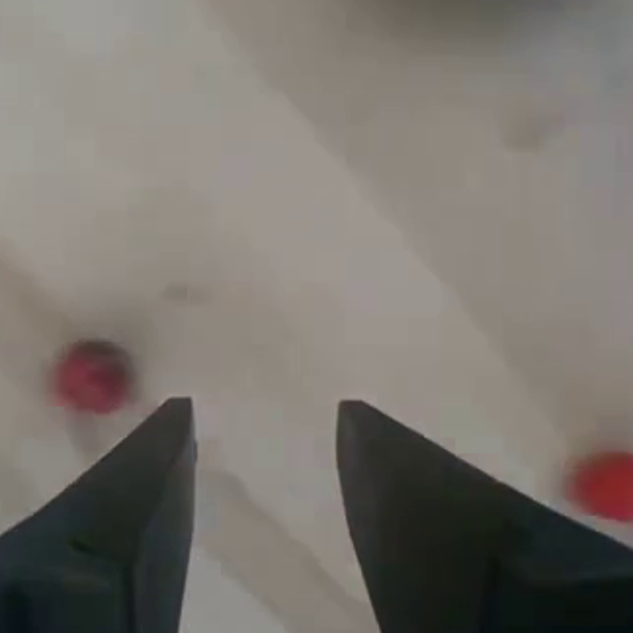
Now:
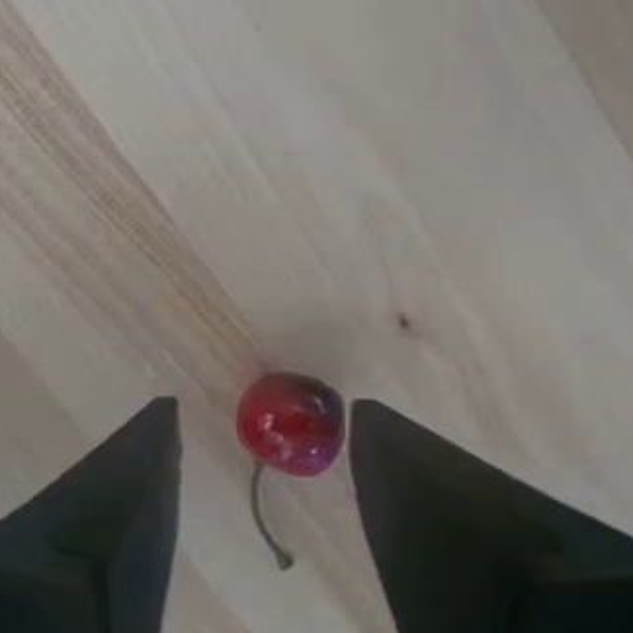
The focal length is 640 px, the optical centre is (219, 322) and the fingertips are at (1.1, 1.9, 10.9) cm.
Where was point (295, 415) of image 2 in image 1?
[101, 371]
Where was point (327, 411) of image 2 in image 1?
[122, 364]
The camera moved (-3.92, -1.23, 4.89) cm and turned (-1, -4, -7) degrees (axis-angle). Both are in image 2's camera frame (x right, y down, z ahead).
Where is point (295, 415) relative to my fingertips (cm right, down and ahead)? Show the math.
In image 1: (101, 371)
Lens distortion: small
Corrected for the turn = (101, 371) rotated by (1, 4, 7) degrees = (142, 347)
Shift in x = 142 - 295 = -153 px
Pixels from centre = 142 - 219 = -77 px
Depth = (focal length * move right - pixels from centre * move ahead) / shift = (640 * (-3.92) - (-77) * 4.89) / (-153) = (-2508.8 - (-376.53)) / (-153) = -2132.27 / (-153) = 13.9 cm
Right of the camera = (x - centre x) * depth / focal length = (295 - 219) * 13.9 / 640 = 1.7 cm
Down from the camera = (y - centre y) * depth / focal length = (415 - 322) * 13.9 / 640 = 2.0 cm
Offset = (right, down, depth) - fingertips = (1.7, 2.0, 13.9) - (1.1, 1.9, 10.9) = (0.6, 0.1, 3.0) cm
Between the fingers? no
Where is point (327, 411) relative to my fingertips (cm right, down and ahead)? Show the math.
In image 1: (122, 364)
Lens distortion: small
Corrected for the turn = (122, 364) rotated by (1, 4, 7) degrees = (164, 343)
Shift in x = 164 - 327 = -163 px
Pixels from centre = 164 - 219 = -55 px
Depth = (focal length * move right - pixels from centre * move ahead) / shift = (640 * (-3.92) - (-55) * 4.89) / (-163) = (-2508.8 - (-268.95)) / (-163) = -2239.85 / (-163) = 13.7 cm
Right of the camera = (x - centre x) * depth / focal length = (327 - 219) * 13.7 / 640 = 2.3 cm
Down from the camera = (y - centre y) * depth / focal length = (411 - 322) * 13.7 / 640 = 1.9 cm
Offset = (right, down, depth) - fingertips = (2.3, 1.9, 13.7) - (1.1, 1.9, 10.9) = (1.2, 0.0, 2.8) cm
Between the fingers? no
